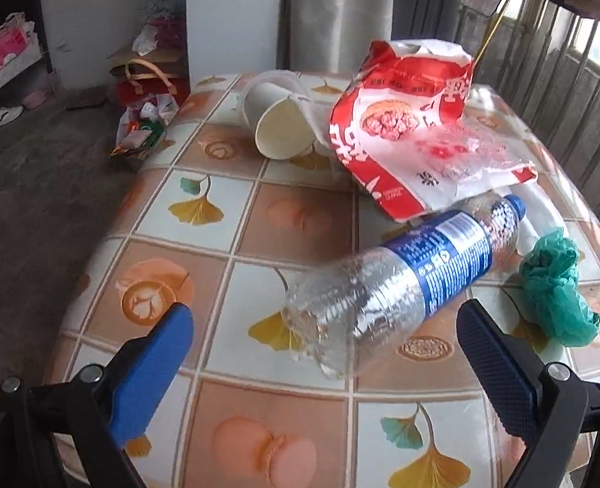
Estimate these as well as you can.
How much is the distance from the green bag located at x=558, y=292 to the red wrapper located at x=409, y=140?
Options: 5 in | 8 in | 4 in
8 in
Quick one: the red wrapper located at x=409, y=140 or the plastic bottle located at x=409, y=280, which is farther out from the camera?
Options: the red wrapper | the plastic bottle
the red wrapper
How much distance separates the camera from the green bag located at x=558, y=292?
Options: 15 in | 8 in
8 in
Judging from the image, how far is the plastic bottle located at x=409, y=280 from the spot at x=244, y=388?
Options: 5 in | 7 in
5 in
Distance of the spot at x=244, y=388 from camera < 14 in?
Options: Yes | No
Yes
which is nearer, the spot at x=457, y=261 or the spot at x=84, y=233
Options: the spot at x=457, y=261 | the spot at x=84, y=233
the spot at x=457, y=261
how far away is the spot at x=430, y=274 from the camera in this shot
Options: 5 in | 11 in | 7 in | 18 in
7 in
